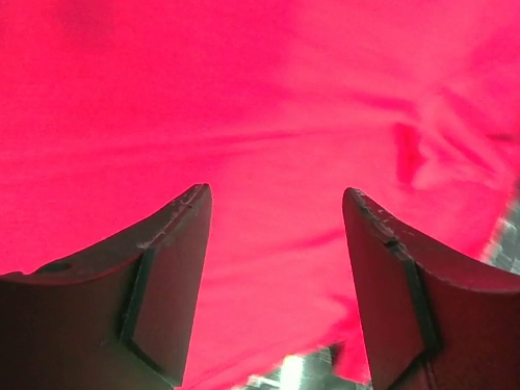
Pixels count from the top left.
1. distance gripper fingertips→the cloth seen at <120, 78>? Measure in millimeters. No need to be exact.
I estimate 119 millimetres.
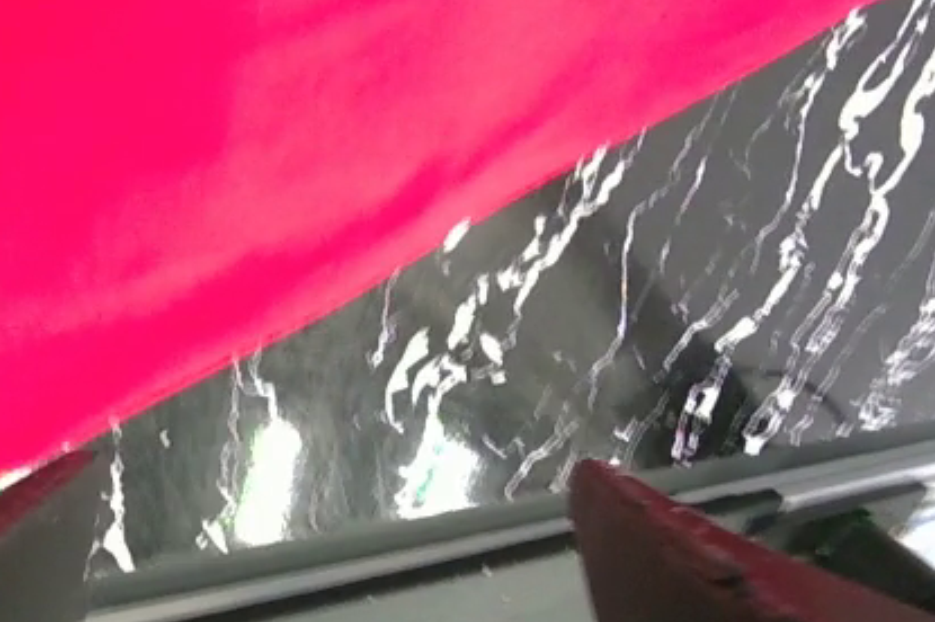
2. distance gripper fingertips→the cloth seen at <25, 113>? Measure in millimeters. No need to be exact.
I estimate 110 millimetres.
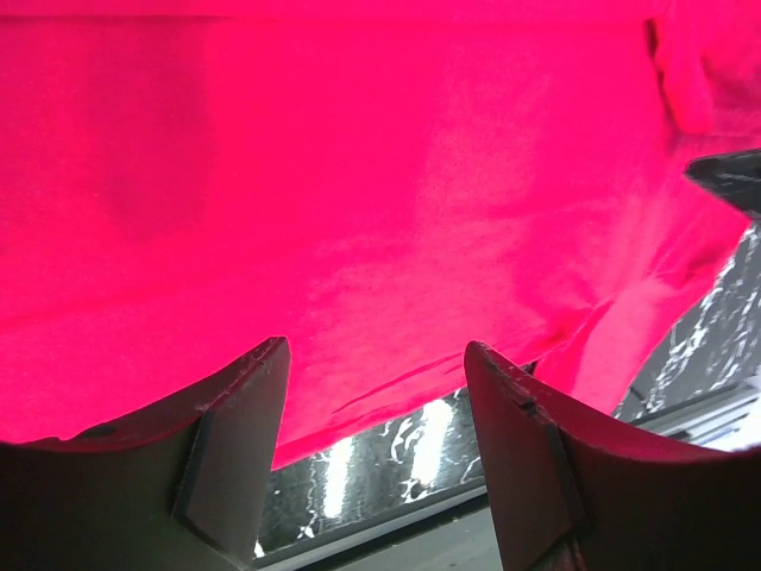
3. distance gripper fingertips→the cloth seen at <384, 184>? Measure in millimeters. No need to be exact.
I estimate 96 millimetres.
